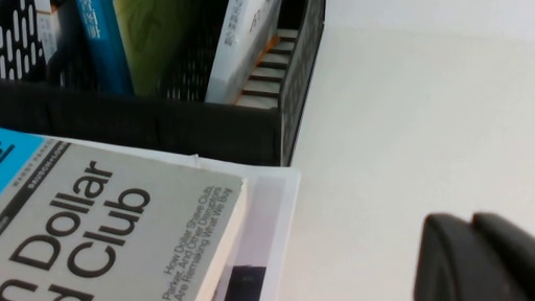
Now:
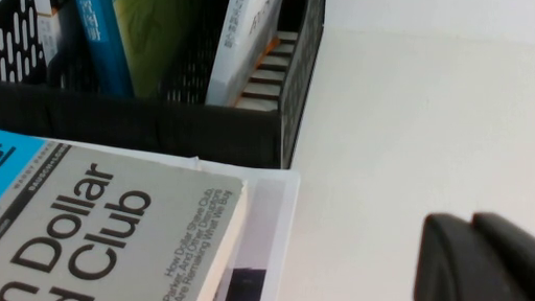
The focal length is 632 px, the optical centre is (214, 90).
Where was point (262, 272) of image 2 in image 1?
[262, 269]
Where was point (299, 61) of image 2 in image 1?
[299, 58]
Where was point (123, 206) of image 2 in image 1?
[123, 204]
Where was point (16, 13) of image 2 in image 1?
[15, 10]
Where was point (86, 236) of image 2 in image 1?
[85, 234]
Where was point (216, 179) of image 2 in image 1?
[216, 176]
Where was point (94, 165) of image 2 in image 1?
[93, 163]
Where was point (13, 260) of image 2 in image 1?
[11, 258]
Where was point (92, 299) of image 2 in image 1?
[91, 297]
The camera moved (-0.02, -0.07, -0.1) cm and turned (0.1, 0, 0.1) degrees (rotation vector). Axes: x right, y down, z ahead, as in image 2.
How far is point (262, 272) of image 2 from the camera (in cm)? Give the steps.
Same point in image 1: (262, 269)
Lens distortion: small
Without the rotation = (262, 269) rotated by (-0.1, 0, -0.1) degrees = (262, 270)
Shift in y = 270 − 272 = -2 px, too small to triangulate
Estimated depth ≈ 36.3 cm
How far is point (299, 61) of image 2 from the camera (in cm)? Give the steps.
Same point in image 1: (299, 58)
Lens distortion: small
Without the rotation = (299, 58) rotated by (-0.1, 0, -0.1) degrees = (299, 59)
Shift in y = 59 − 61 = -2 px, too small to triangulate
Estimated depth ≈ 46.8 cm
